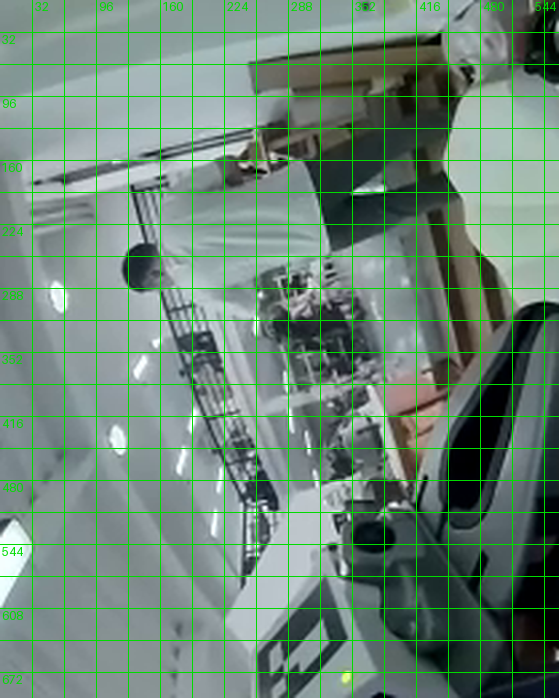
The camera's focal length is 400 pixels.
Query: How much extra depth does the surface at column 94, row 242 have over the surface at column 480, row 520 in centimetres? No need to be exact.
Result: 629 centimeters
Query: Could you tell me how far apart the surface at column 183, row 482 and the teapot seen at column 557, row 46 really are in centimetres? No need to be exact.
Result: 840 centimeters
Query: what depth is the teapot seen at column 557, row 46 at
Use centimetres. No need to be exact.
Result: 28 centimeters
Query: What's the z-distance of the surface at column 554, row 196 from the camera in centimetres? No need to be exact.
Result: 93 centimeters
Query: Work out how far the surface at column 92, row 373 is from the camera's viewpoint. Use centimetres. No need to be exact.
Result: 715 centimeters
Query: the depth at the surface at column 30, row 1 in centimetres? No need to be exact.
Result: 89 centimeters
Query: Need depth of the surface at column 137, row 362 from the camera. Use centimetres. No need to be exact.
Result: 715 centimeters
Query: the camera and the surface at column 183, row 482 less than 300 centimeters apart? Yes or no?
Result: no
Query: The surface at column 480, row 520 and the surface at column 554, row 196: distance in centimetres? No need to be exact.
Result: 115 centimeters
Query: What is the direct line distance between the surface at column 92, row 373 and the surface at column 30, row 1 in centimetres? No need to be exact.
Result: 680 centimeters
